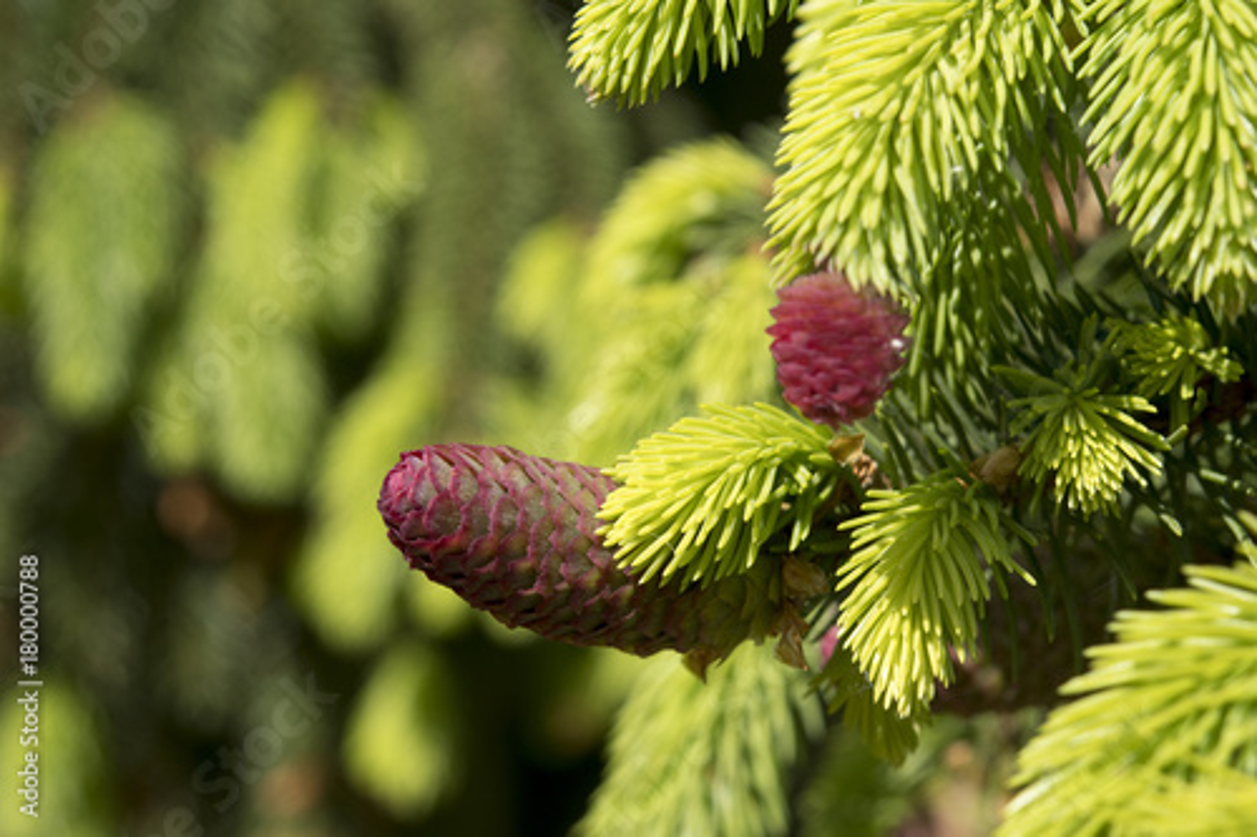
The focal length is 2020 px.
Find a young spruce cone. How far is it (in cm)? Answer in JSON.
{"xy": [561, 556], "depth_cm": 29.2}
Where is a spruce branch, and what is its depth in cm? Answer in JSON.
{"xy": [717, 493], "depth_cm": 28.6}
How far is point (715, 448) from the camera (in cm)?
29.1
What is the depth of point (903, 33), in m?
0.271
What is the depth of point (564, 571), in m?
0.292
